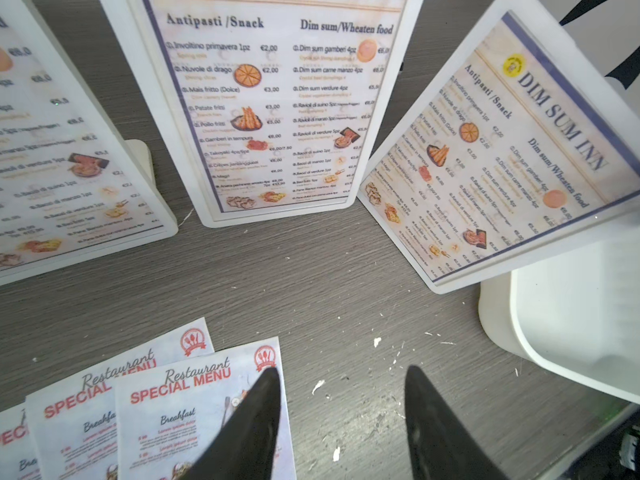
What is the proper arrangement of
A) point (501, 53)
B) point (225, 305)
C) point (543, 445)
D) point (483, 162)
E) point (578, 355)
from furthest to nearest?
1. point (578, 355)
2. point (543, 445)
3. point (225, 305)
4. point (483, 162)
5. point (501, 53)

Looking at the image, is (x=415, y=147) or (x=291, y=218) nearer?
(x=415, y=147)

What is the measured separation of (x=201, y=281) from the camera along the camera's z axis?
27.9cm

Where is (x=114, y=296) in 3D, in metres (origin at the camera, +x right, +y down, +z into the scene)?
(-0.189, 0.048, 0.263)

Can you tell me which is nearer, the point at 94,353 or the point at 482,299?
the point at 94,353

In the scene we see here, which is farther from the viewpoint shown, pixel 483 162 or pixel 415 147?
pixel 415 147

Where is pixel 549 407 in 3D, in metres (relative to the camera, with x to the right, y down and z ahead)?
(0.279, 0.190, 0.312)

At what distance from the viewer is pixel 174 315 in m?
0.268

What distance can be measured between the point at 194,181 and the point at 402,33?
18.8cm

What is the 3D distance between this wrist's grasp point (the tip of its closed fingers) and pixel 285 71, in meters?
0.172

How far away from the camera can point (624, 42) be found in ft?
1.405

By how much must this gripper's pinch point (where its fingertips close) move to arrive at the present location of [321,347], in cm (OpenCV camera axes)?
(-0.4, 5.7, 18.8)

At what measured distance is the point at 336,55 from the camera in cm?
17.3

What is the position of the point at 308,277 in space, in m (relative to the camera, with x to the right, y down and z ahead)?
(-0.011, 0.037, 0.298)

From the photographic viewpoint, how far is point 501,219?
0.682 feet

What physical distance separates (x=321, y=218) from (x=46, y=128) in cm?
22.4

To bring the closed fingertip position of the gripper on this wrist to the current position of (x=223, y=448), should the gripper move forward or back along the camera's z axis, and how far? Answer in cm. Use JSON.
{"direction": "back", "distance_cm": 3.2}

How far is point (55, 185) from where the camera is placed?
0.197m

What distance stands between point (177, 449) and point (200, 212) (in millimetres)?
195

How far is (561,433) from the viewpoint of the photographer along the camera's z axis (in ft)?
1.008

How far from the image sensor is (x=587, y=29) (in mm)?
470

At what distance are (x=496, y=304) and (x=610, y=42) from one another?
0.554 metres

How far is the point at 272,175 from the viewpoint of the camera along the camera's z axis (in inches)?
9.78

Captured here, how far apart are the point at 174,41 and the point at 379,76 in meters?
0.131

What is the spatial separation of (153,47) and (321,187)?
0.551 feet

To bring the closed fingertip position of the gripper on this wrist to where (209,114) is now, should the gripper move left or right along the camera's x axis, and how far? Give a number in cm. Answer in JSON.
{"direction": "left", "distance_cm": 8.2}

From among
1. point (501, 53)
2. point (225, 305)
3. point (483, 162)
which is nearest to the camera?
point (501, 53)
